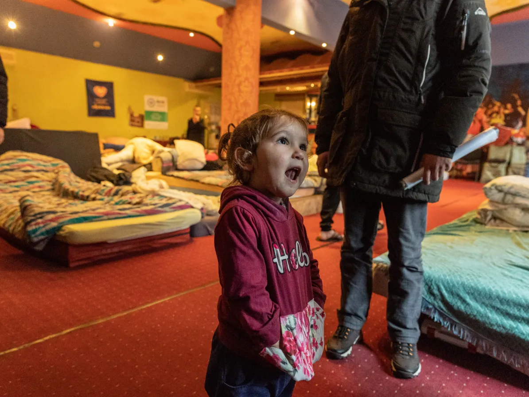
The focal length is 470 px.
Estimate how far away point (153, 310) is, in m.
2.081
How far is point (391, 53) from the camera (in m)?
1.557
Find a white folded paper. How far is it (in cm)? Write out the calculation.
Position in the image: (457, 154)
Endpoints: (402, 185), (499, 130)
Span in the image = √((499 − 402)² + (185 − 130)²) = 112 px
Real span ≈ 37.0 cm
Distance from the camera = focal length × real span / span in the image = 470 × 37.0 / 112 = 155.3 cm
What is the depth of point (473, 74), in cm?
148.0
